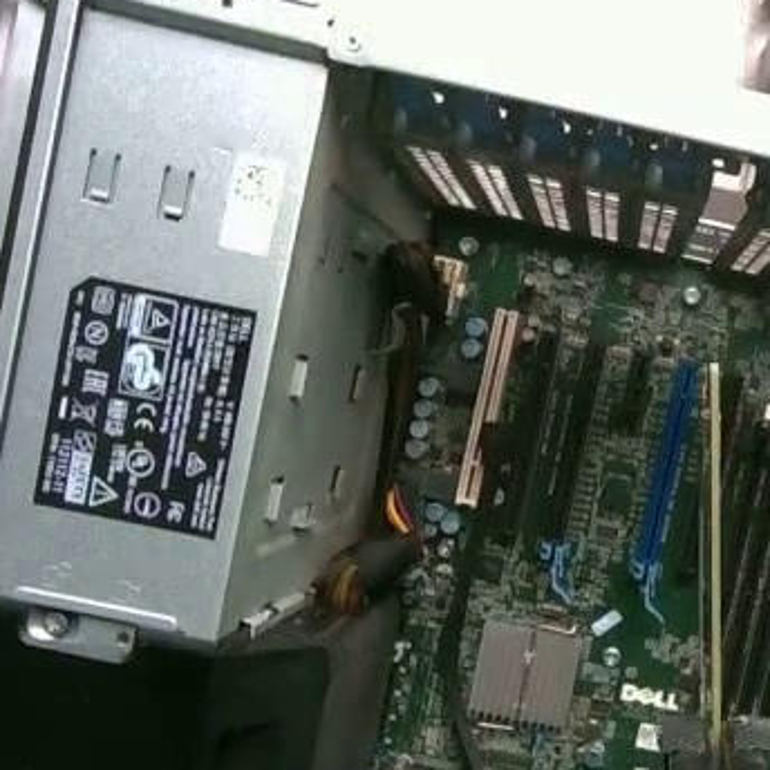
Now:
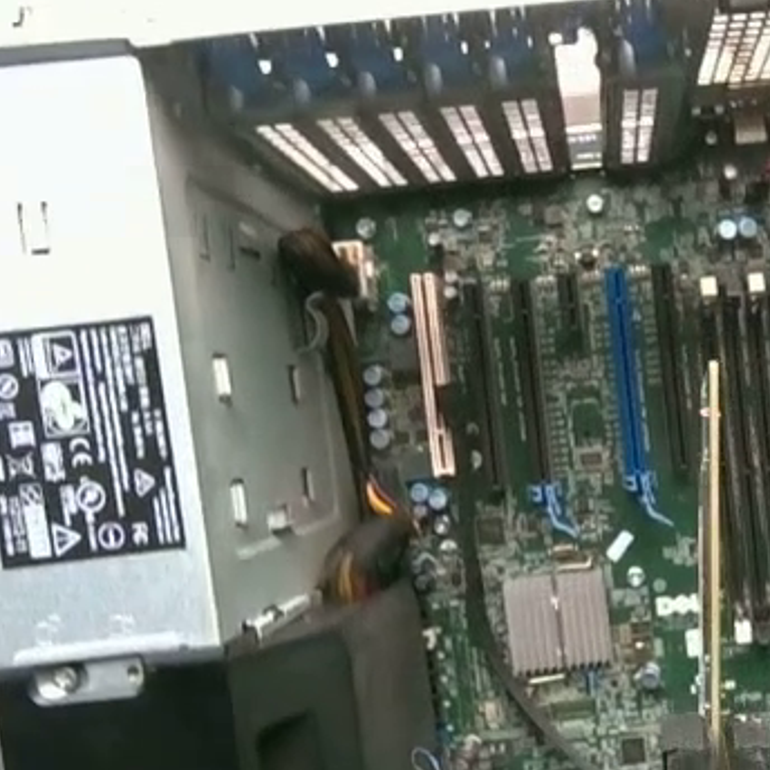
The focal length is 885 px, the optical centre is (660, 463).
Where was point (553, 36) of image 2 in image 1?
[718, 161]
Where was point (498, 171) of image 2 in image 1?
[612, 237]
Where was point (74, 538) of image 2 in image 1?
[111, 495]
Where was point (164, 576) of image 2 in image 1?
[184, 558]
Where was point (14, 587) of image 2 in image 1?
[38, 523]
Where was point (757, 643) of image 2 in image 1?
hidden
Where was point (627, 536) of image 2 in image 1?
[616, 616]
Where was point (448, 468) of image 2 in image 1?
[470, 500]
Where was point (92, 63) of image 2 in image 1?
[284, 61]
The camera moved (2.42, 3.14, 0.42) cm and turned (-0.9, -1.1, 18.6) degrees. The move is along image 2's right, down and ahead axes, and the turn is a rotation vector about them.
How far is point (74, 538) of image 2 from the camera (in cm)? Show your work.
Match in image 1: (111, 495)
Lens distortion: small
Without the rotation = (111, 495) rotated by (0.9, 1.1, -18.6) degrees = (171, 649)
Disparity in y = 649 - 538 = 111 px
Pixels from centre = 649 - 463 = 186 px
Depth = (focal length * move down - pixels from centre * move ahead) / disparity = (885 * 3.14 - 186 * 0.42) / 111 = (2778.9 - 78.12) / 111 = 2700.78 / 111 = 24.3 cm
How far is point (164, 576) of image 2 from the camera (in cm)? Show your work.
Match in image 1: (184, 558)
Lens distortion: small
Without the rotation = (184, 558) rotated by (0.9, 1.1, -18.6) degrees = (259, 686)
Disparity in y = 686 - 576 = 110 px
Pixels from centre = 686 - 463 = 223 px
Depth = (focal length * move down - pixels from centre * move ahead) / disparity = (885 * 3.14 - 223 * 0.42) / 110 = (2778.9 - 93.66) / 110 = 2685.24 / 110 = 24.4 cm
